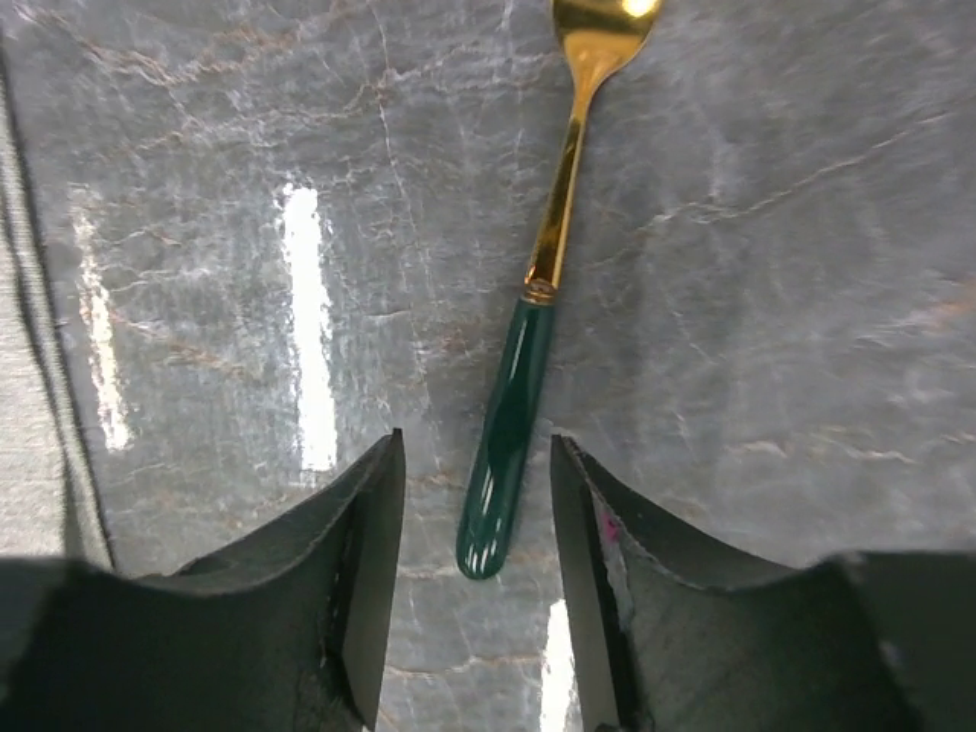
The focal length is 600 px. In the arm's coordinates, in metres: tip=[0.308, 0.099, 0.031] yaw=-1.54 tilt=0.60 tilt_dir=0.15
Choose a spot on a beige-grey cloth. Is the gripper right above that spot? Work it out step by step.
Beige-grey cloth: pixel (49, 507)
Going straight down, the gripper lands at: (481, 434)
Offset right in the picture: about -0.135 m
Offset up in the picture: about -0.030 m
Picture right, in the arm's axes = (cos(yaw), sin(yaw)) = (cos(-1.54), sin(-1.54)) = (0.031, -1.000)
Picture up, in the arm's axes = (-sin(yaw), cos(yaw)) = (1.000, 0.031)
Move = offset right * picture right + offset up * picture up = -0.135 * (0.031, -1.000) + (-0.030) * (1.000, 0.031) = (-0.034, 0.134) m
Target = tip + move = (0.308, 0.099) + (-0.034, 0.134) = (0.274, 0.233) m
Length of the move = sqrt((-0.034)^2 + 0.134^2) = 0.138 m
Lined up (within 0.02 m)? 0.138 >= 0.02, so no
